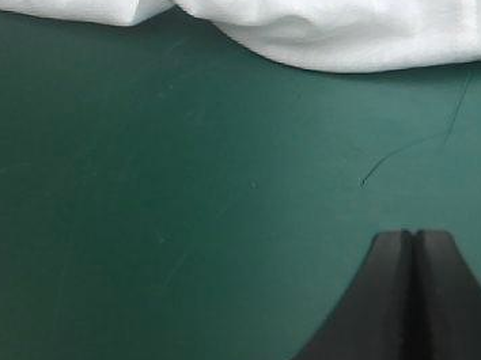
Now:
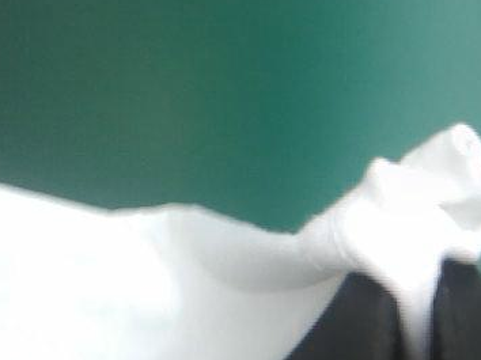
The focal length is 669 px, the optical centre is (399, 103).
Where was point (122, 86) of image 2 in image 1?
out of view
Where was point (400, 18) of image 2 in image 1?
out of view
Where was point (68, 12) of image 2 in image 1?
out of view
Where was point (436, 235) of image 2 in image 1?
moved
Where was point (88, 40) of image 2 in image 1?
out of view
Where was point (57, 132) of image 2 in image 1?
out of view
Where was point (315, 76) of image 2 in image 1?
out of view
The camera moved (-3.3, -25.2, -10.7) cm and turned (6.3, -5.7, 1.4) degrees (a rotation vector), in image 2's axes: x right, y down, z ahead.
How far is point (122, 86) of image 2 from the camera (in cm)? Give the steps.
Match in image 1: out of view, so can't triangulate
Depth ≈ 56.7 cm
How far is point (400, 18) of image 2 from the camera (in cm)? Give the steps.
Match in image 1: out of view, so can't triangulate
Depth ≈ 57.2 cm
